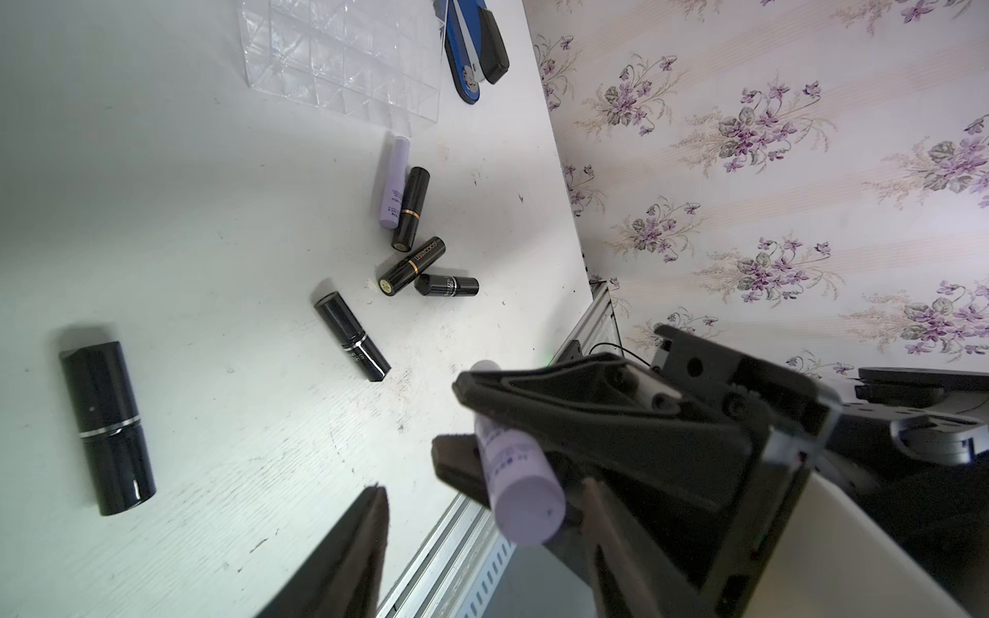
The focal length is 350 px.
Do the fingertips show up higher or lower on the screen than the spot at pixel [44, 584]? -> higher
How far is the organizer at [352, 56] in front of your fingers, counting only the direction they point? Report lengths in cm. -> 30.1cm
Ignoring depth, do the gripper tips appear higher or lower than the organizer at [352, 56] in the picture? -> lower
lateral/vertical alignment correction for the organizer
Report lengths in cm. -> 11.9cm left and 13.2cm up
